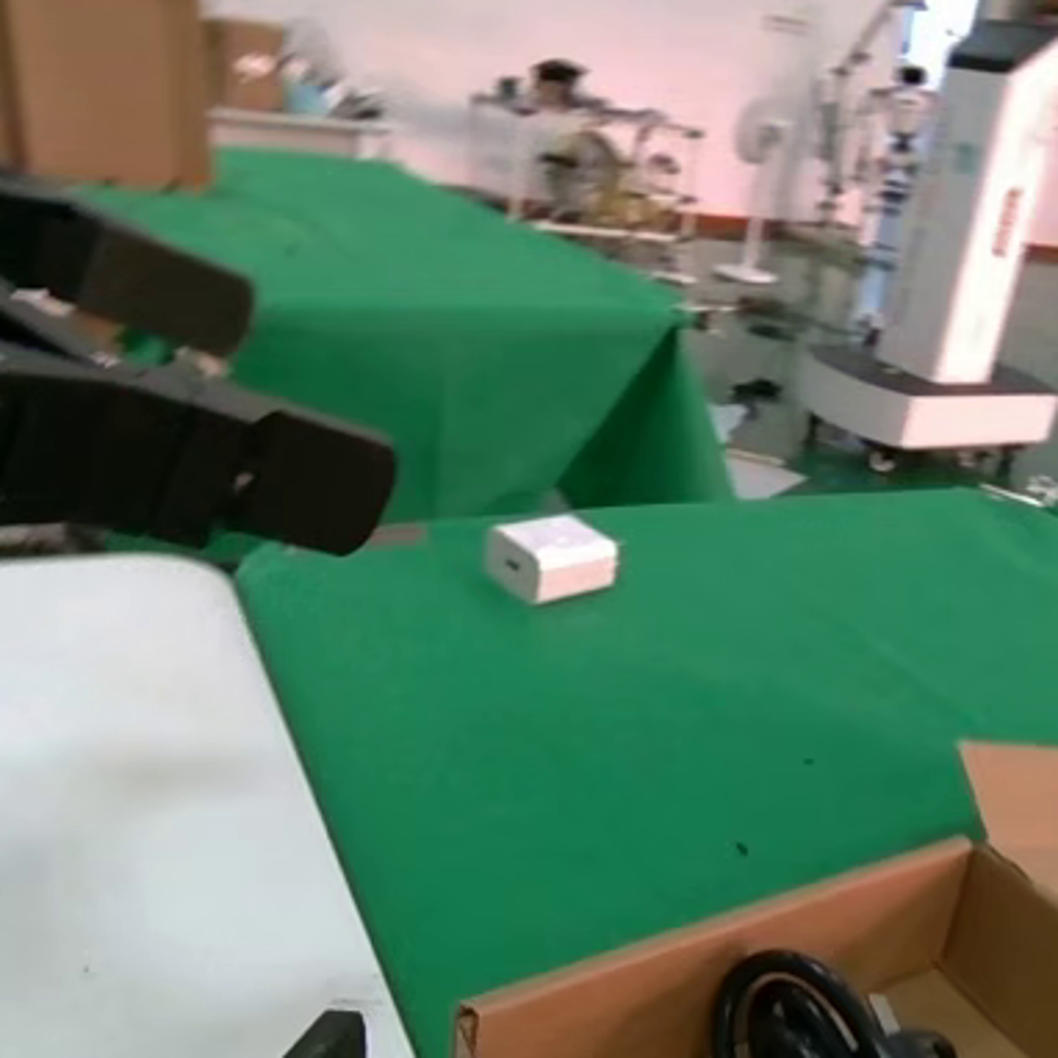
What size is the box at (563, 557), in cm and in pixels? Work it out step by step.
True size: about 6.7 cm
Endpoints: (490, 569), (616, 550)
Size in the image = sqrt((616 - 490)^2 + (569 - 550)^2) = 127 px
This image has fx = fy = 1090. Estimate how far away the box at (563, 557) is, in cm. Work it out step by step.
Distance from the camera = focal length * true size / size in the image = 1090 * 6.7 / 127 = 57.5 cm
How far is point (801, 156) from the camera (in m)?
6.643
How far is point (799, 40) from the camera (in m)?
6.243
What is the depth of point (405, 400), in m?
1.067
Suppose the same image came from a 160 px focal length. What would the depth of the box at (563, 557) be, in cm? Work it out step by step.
Distance from the camera = focal length * true size / size in the image = 160 * 6.7 / 127 = 8.4 cm
